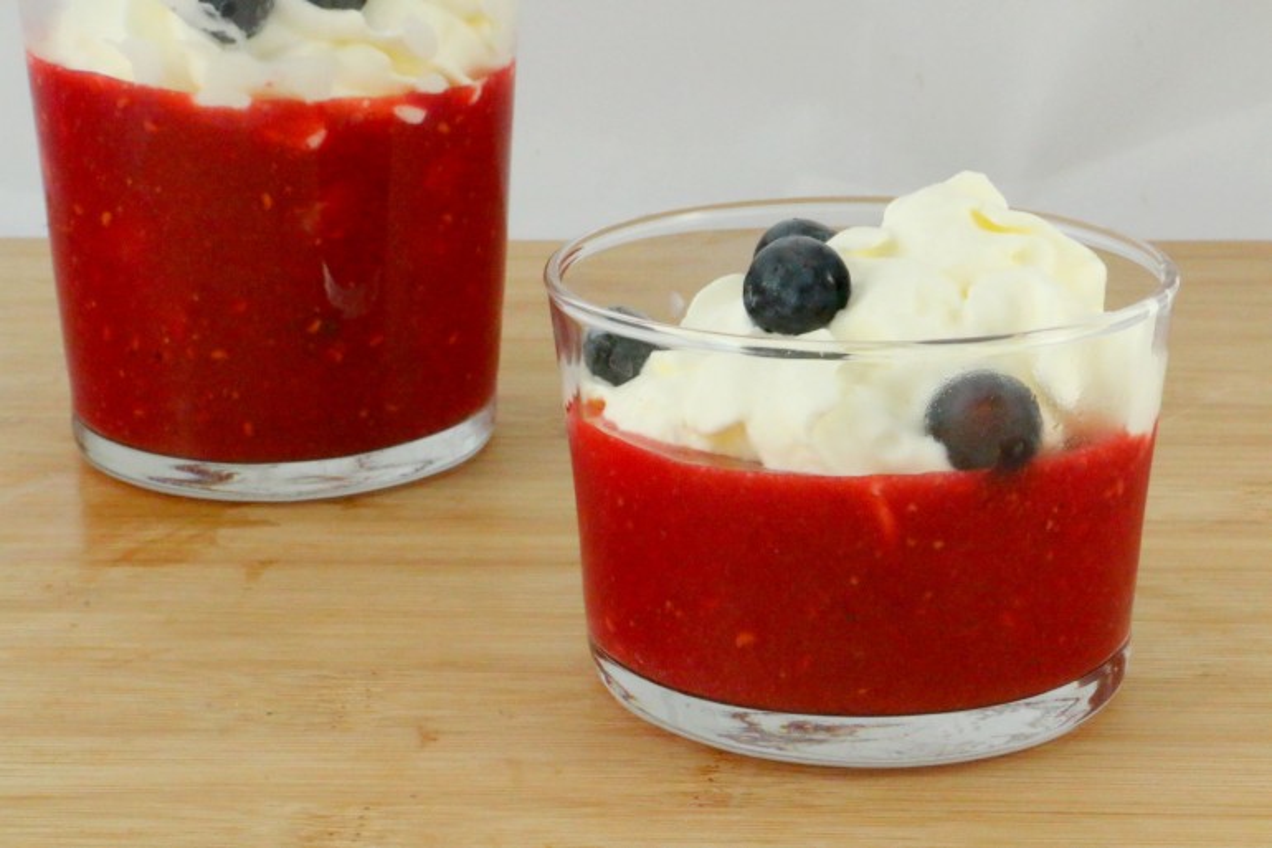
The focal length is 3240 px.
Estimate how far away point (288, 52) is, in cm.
52.5
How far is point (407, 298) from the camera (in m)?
0.557
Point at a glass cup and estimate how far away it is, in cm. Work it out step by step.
Location: (863, 546)
Edges: (570, 437), (1130, 590)
Size in the image = sqrt((1130 - 570)^2 + (590 - 437)^2) = 581 px
Physical size ≈ 7.8 cm
Distance from the camera = focal length * physical size / size in the image = 3240 * 7.8 / 581 = 43.5 cm
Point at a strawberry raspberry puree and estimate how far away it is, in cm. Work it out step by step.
Location: (856, 574)
Edges: (583, 569), (1134, 579)
Size in the image = sqrt((1134 - 583)^2 + (579 - 569)^2) = 551 px
Physical size ≈ 7.3 cm
Distance from the camera = focal length * physical size / size in the image = 3240 * 7.3 / 551 = 42.9 cm
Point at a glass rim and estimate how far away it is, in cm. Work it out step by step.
Location: (841, 349)
Edges: (544, 280), (1173, 300)
Size in the image = sqrt((1173 - 544)^2 + (300 - 280)^2) = 629 px
Physical size ≈ 8.7 cm
Distance from the camera = focal length * physical size / size in the image = 3240 * 8.7 / 629 = 44.8 cm
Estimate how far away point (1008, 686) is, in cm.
43.8
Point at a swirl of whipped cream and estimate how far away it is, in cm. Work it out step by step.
Location: (904, 301)
Edges: (607, 410), (1147, 321)
Size in the image = sqrt((1147 - 607)^2 + (410 - 321)^2) = 547 px
Physical size ≈ 7.3 cm
Distance from the camera = focal length * physical size / size in the image = 3240 * 7.3 / 547 = 43.2 cm
